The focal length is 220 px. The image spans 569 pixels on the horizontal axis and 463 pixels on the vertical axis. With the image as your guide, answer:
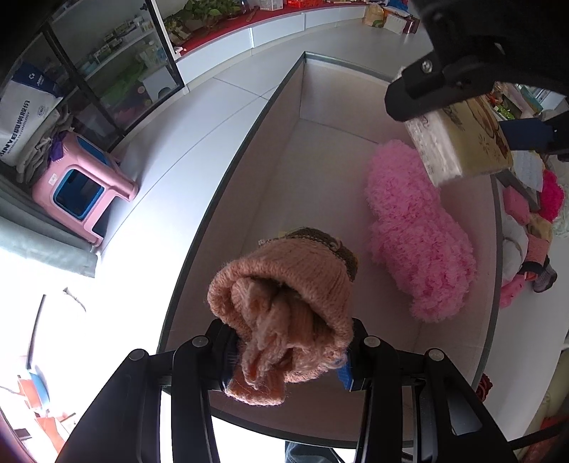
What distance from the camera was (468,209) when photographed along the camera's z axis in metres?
0.143

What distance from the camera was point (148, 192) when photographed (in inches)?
30.33

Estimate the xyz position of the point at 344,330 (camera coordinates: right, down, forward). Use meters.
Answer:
(0.020, 0.029, 0.069)

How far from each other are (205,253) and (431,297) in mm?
141

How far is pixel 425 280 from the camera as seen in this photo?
0.121 metres

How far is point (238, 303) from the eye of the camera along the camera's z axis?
0.076m

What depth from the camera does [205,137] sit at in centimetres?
83.3

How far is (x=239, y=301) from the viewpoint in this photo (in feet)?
0.248

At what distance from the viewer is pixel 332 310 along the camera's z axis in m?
0.068

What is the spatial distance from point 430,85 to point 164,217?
867 mm

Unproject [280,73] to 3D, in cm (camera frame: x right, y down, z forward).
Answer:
(-2.8, -94.5, 95.1)

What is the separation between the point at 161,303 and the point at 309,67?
78.6 cm

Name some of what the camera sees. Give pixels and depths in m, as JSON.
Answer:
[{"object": "open box", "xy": [228, 185], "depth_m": 0.111}]

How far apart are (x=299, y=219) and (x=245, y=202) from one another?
0.058m

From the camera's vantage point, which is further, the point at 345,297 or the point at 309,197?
the point at 309,197

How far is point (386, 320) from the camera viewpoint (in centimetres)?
17.1

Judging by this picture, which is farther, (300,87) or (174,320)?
(300,87)

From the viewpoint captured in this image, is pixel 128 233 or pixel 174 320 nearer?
pixel 174 320
